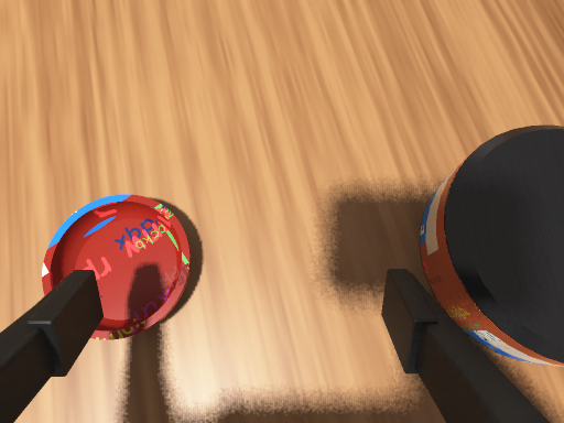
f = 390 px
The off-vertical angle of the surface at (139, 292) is 90 degrees.
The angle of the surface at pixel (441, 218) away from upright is 2 degrees.
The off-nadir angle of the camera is 18 degrees.
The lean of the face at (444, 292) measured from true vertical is 0 degrees.
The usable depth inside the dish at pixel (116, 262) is 0.4 inches.
